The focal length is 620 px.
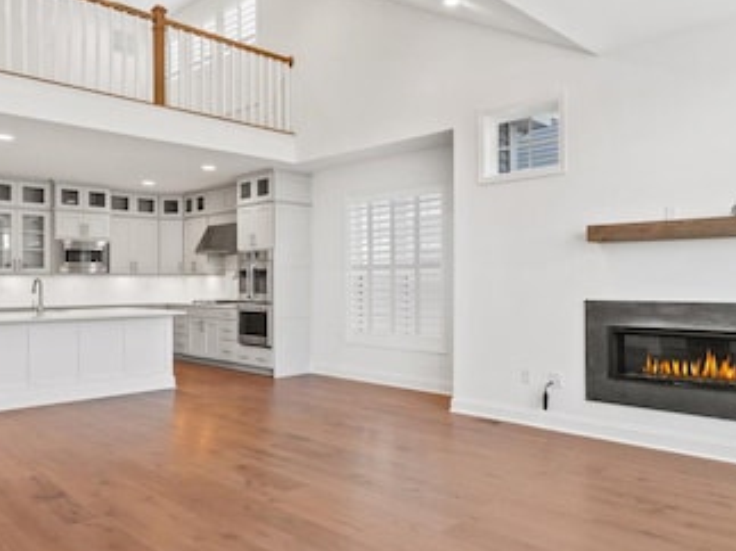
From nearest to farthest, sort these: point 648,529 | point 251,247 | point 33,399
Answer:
point 648,529
point 33,399
point 251,247

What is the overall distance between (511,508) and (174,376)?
17.2 feet

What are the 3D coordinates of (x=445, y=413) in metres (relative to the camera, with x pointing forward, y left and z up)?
(5.60, -0.72, -1.24)

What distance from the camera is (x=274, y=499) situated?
3447mm

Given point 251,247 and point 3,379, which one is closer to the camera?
point 3,379

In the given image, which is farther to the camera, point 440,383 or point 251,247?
point 251,247

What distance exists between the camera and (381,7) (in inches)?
261

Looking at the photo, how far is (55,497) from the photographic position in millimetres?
3545

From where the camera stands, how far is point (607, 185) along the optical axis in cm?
467

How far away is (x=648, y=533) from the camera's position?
2.93 metres

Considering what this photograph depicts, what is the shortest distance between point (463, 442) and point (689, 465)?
5.02 feet

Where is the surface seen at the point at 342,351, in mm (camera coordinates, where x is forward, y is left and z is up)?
(7669, 287, -930)

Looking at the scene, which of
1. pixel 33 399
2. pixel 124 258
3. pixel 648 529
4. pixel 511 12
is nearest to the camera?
pixel 648 529

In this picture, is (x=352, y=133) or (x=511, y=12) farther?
(x=352, y=133)

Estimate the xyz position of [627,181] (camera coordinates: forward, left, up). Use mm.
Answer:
(4561, -1989, 726)

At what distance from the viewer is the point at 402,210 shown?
6944 mm

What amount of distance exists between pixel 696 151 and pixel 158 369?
224 inches

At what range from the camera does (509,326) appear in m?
5.31

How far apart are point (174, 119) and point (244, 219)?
2194 mm

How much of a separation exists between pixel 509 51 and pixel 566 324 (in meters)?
2.46

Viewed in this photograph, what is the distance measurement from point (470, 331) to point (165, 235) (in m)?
6.21

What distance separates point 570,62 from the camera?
4897 mm

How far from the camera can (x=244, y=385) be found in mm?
7178
